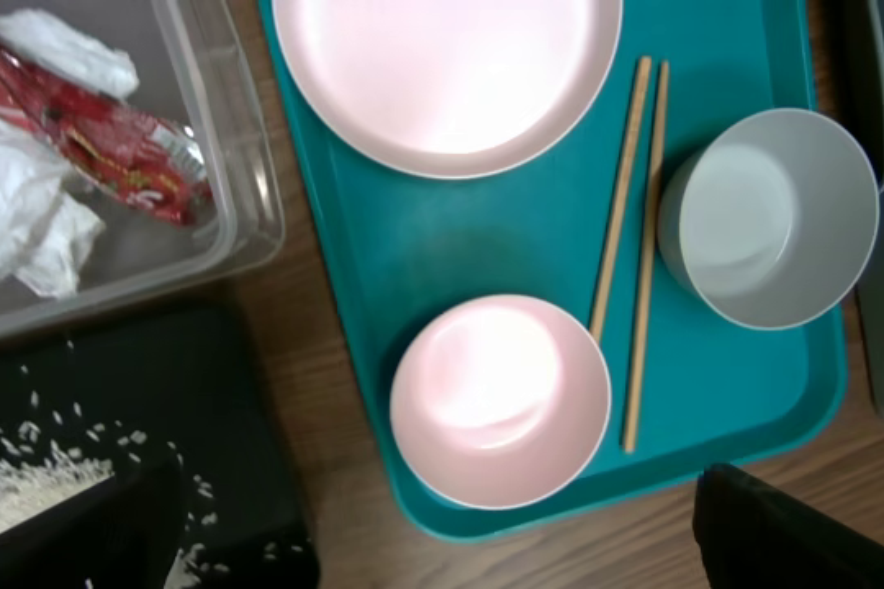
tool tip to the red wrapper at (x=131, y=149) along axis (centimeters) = 20
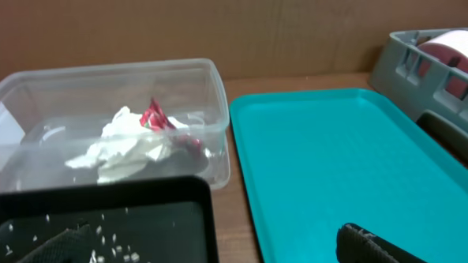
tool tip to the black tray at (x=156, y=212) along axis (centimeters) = 18
